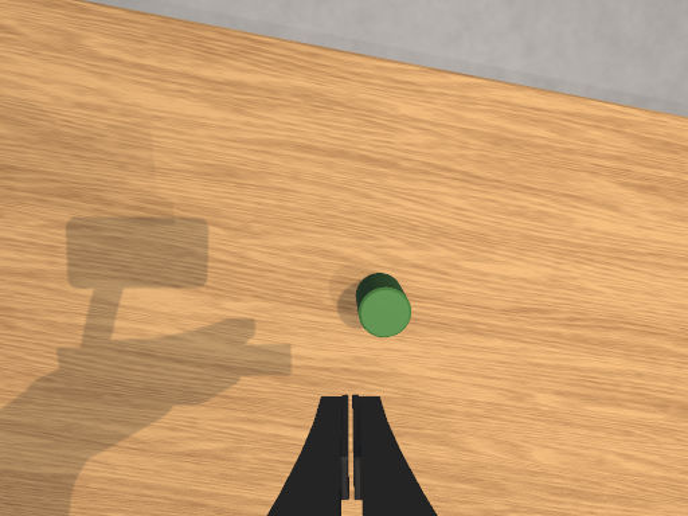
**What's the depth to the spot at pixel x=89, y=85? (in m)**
0.260

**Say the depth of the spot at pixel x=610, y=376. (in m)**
0.311

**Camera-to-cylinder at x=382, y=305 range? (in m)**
0.255

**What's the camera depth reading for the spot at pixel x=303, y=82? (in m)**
0.263

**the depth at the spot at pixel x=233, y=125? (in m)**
0.267

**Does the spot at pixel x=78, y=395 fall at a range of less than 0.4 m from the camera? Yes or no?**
yes

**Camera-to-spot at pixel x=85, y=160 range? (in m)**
0.270

